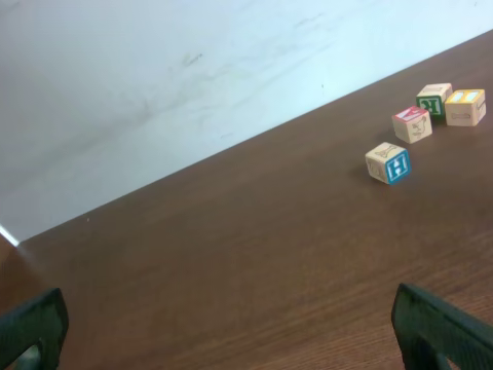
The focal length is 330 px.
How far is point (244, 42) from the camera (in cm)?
53.9
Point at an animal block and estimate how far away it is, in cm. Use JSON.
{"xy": [412, 123], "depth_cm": 38.6}
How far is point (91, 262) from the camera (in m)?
0.508
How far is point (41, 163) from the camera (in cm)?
62.4
